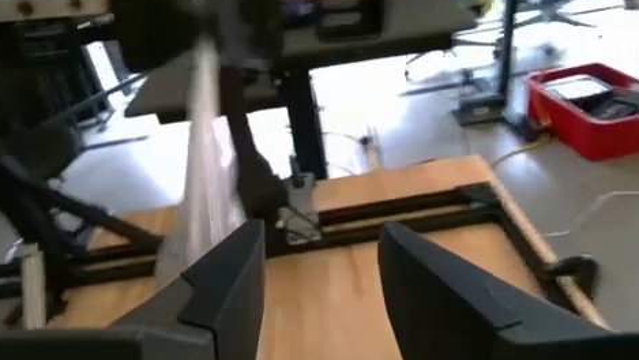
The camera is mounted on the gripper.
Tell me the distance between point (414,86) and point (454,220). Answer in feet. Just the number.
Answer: 7.8
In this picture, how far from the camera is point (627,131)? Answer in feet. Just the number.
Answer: 6.6
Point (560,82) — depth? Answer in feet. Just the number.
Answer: 7.8
